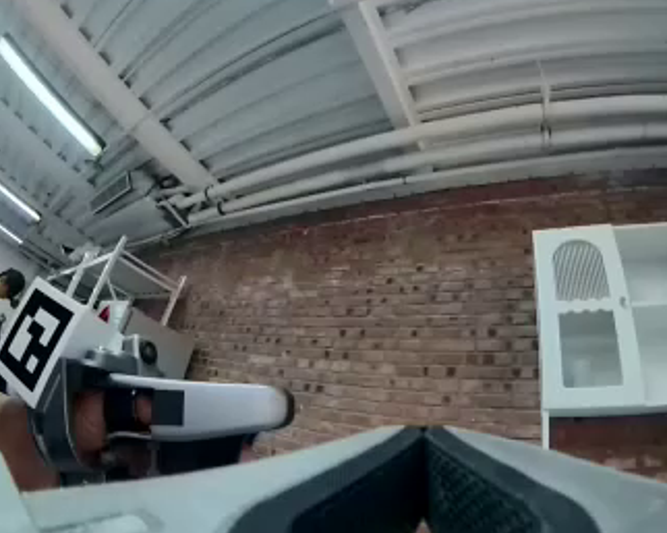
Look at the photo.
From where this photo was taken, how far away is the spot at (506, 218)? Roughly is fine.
147 cm.
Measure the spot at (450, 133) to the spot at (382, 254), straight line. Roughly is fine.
77 cm.
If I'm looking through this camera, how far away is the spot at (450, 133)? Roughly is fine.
144 cm.
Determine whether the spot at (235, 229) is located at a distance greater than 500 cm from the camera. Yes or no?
No.
